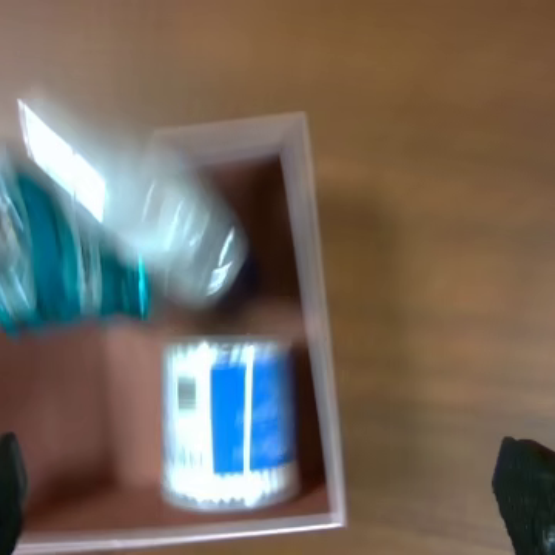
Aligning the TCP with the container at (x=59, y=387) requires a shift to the left.
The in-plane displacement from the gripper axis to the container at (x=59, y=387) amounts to 5.7 in to the left and 5.3 in down.
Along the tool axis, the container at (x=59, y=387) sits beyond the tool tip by 7.9 in.
